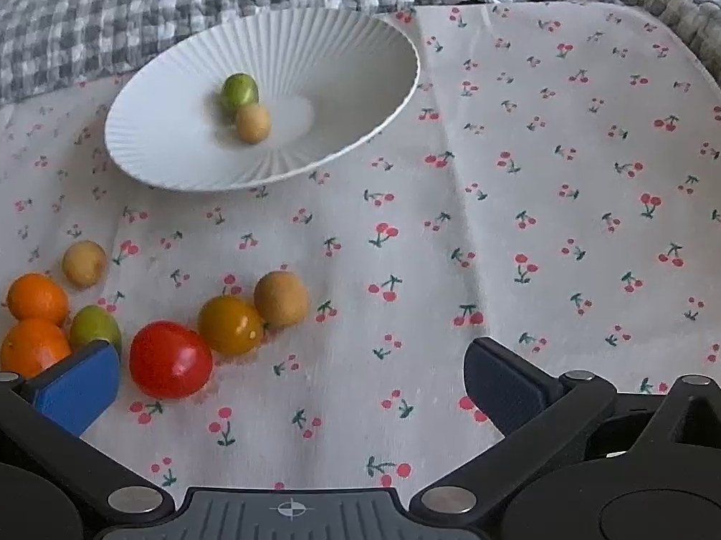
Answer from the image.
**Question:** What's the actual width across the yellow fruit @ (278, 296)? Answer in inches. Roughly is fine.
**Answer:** 1

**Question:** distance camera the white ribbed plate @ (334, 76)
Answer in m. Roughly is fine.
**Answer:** 0.38

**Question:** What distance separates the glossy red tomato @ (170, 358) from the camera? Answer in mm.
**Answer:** 230

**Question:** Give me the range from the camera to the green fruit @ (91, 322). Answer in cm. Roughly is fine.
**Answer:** 26

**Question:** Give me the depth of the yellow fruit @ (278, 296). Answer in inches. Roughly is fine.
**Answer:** 10

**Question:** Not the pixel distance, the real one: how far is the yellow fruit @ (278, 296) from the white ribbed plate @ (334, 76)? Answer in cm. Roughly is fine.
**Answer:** 20

